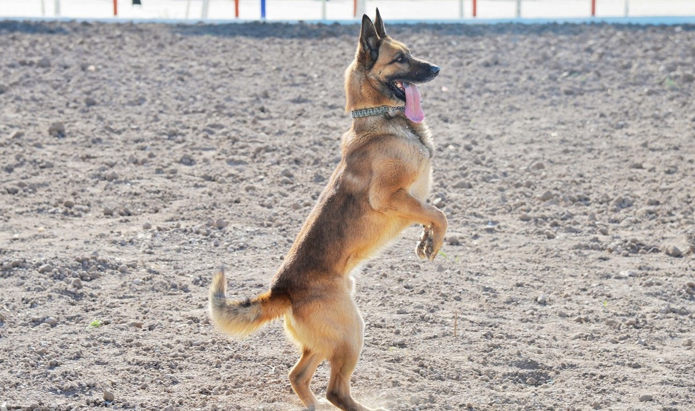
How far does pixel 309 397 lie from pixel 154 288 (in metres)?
2.05

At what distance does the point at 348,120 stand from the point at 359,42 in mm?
5172

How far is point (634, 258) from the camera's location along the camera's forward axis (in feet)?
23.3

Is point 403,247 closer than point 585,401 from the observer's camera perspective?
No

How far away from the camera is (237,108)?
428 inches

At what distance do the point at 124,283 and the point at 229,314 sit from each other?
222 centimetres

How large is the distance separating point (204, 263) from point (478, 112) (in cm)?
526

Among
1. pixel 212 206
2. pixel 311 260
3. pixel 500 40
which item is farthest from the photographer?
pixel 500 40

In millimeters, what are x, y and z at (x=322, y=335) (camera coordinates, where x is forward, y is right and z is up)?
(4621, -139, -720)

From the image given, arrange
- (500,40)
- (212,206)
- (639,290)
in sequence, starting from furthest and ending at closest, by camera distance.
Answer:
1. (500,40)
2. (212,206)
3. (639,290)

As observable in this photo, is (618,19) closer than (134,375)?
No

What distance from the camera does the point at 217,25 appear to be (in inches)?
592

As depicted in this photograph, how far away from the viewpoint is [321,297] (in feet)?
15.3

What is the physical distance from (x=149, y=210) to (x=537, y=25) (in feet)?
31.2

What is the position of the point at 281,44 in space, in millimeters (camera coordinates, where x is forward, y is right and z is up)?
(13836, -1087, 2664)

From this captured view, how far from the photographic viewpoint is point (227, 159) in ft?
30.0

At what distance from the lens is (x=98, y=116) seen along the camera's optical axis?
34.3ft

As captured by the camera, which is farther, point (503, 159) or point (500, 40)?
point (500, 40)

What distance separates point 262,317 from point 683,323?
10.3ft

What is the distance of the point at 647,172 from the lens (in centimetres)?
895

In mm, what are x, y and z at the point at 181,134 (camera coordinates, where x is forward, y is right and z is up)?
(9914, -1967, 838)

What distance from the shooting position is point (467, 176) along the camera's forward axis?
888cm

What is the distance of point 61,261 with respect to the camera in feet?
21.9
